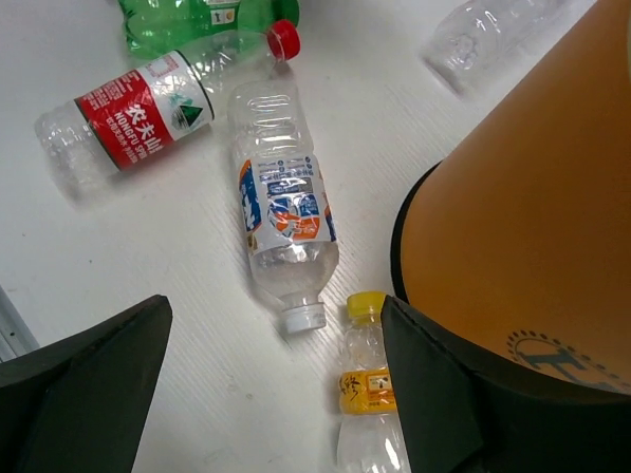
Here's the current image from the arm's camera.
After a horizontal flip of the image, would the green bottle at x=158, y=25 sit on the right side of the red cap at x=282, y=34? Answer: Yes.
In image pixel coordinates, with x growing rightward, does the red cap at x=282, y=34 have a larger x value than the green bottle at x=158, y=25? Answer: Yes.
